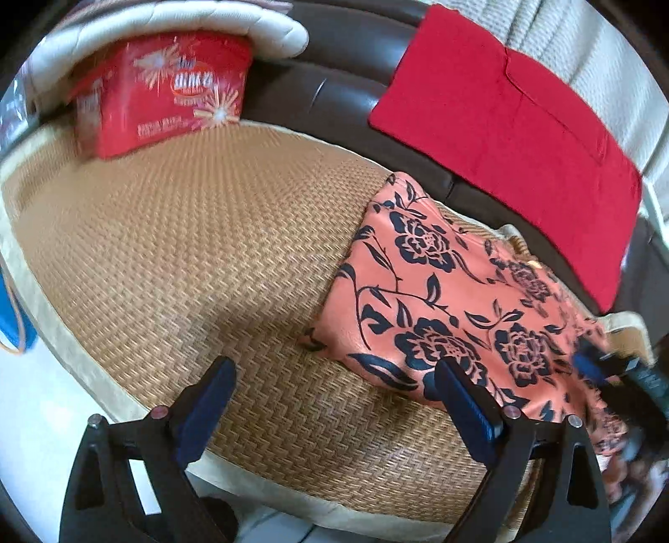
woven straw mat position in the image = <188, 250>
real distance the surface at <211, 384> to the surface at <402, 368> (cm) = 11
